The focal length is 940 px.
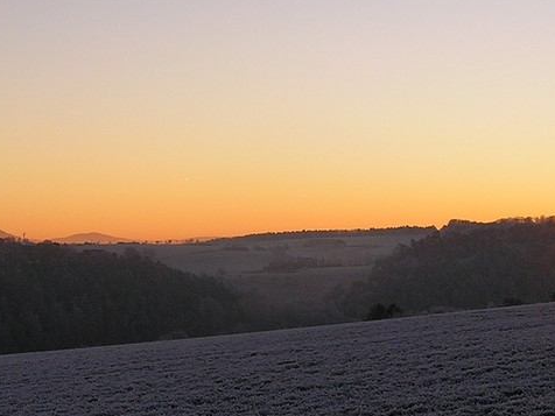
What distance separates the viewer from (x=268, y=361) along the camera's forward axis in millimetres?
27876

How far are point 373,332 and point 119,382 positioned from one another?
11.5 meters

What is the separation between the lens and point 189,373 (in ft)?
87.6

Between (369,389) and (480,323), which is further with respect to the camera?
(480,323)

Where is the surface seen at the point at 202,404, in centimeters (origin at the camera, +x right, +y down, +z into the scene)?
(-171, 448, 2147)

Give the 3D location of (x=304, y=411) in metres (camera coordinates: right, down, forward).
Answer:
(0.55, 4.19, 19.65)

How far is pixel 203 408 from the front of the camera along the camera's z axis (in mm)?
20923

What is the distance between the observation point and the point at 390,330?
114 ft

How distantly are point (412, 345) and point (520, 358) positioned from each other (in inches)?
216

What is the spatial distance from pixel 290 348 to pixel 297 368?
5.24 m

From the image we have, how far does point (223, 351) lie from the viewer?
106 ft

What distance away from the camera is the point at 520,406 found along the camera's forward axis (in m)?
18.1

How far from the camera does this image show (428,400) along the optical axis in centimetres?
1956

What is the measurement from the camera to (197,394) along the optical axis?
2276cm

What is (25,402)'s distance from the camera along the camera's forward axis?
78.4ft

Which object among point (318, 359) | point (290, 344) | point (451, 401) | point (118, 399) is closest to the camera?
point (451, 401)

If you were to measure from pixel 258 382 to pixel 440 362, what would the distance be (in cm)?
452

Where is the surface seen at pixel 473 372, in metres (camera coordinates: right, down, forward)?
(4.42, 3.73, 22.18)

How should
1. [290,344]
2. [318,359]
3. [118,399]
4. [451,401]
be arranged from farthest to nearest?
1. [290,344]
2. [318,359]
3. [118,399]
4. [451,401]

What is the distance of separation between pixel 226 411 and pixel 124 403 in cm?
326

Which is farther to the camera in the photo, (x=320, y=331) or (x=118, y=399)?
(x=320, y=331)

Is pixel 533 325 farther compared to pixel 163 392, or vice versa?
pixel 533 325

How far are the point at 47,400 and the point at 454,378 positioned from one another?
1017cm
